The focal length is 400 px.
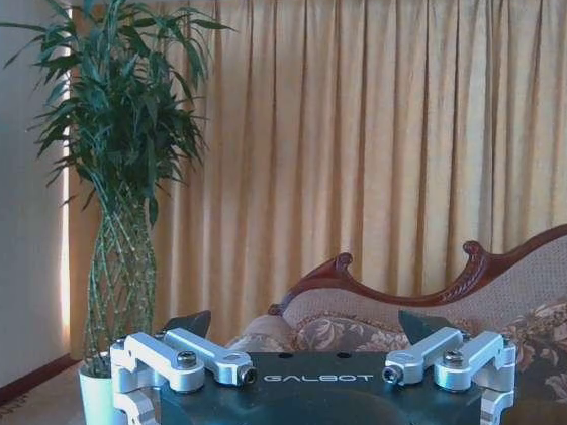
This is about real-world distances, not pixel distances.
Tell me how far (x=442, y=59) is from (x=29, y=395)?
2979 mm

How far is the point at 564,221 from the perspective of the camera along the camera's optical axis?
212.6cm

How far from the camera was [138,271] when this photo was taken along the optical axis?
1804mm

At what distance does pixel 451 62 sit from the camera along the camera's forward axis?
2.21 metres

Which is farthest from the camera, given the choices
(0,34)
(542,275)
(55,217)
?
(55,217)

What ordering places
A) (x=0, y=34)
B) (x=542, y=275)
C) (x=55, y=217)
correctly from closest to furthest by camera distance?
(x=542, y=275)
(x=0, y=34)
(x=55, y=217)

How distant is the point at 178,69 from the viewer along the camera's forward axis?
2458 mm

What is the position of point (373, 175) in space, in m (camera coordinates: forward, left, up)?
(2.298, -0.518, 0.214)

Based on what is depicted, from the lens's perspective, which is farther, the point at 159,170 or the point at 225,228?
the point at 225,228

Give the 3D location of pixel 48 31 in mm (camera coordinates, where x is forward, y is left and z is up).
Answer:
(1747, 1023, 785)

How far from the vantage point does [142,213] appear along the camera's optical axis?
6.170ft

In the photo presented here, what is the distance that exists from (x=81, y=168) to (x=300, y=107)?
1.24 metres

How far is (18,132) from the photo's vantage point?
2.20 m

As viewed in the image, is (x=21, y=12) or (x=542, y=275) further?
(x=21, y=12)

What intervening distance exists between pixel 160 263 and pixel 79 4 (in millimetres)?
1616

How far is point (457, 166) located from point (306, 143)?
0.86 metres

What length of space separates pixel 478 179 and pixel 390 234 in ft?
1.83

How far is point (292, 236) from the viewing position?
94.24 inches

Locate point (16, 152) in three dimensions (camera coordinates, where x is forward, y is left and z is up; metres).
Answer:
(2.189, 1.466, 0.327)

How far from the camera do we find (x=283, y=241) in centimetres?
239.3

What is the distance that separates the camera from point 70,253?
256.0 centimetres

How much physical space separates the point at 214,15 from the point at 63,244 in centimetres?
172.6
